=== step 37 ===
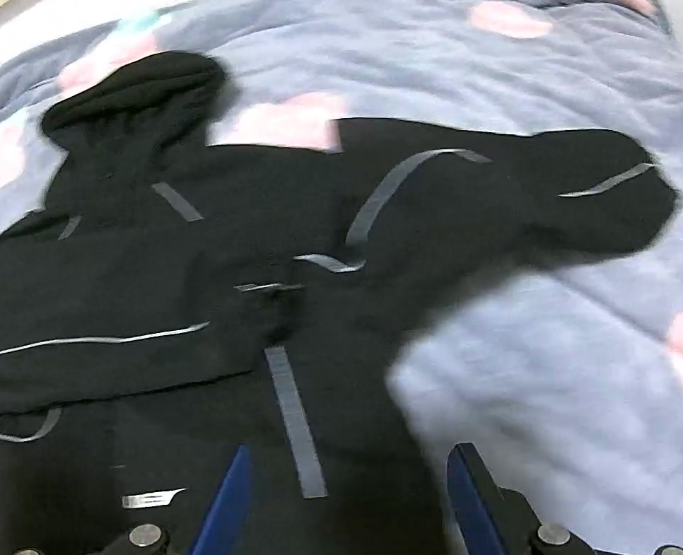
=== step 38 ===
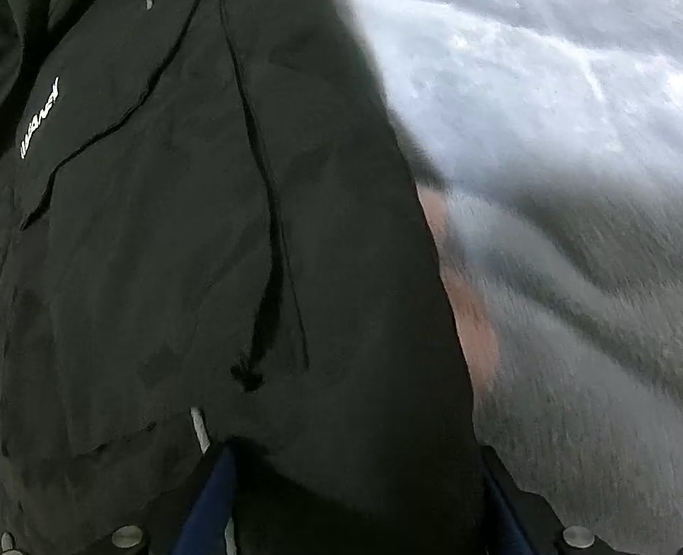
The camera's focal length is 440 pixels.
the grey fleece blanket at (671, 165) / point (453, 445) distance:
11.8cm
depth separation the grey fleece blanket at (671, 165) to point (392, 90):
4.2cm
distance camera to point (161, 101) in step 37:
53.9cm
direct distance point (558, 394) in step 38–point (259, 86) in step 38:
14.8cm
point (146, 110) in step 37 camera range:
53.8cm
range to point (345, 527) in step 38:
10.0cm
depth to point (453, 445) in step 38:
9.7cm
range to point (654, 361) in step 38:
10.6cm
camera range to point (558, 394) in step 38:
11.5cm
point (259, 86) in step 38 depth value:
15.4cm
